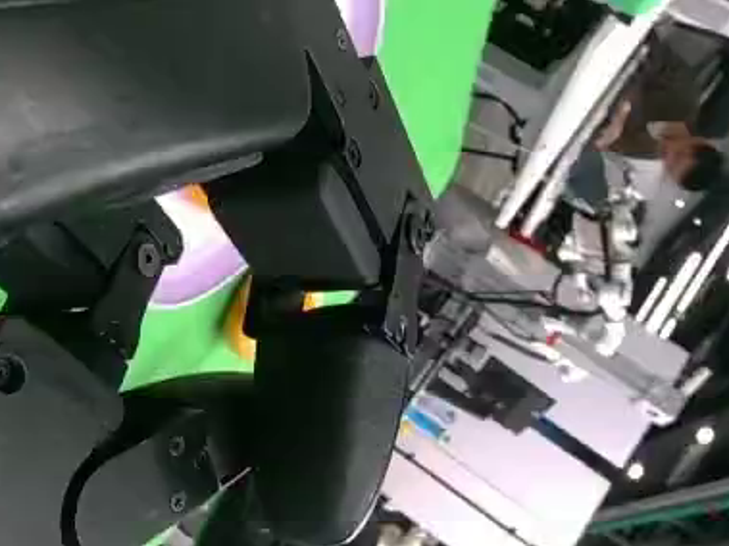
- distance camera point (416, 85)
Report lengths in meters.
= 0.645
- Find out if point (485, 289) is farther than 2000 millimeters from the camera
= yes
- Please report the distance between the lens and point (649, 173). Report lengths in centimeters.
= 339.9
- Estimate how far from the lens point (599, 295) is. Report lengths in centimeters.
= 283.5
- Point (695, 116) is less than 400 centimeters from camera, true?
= yes
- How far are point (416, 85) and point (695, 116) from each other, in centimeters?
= 283.4
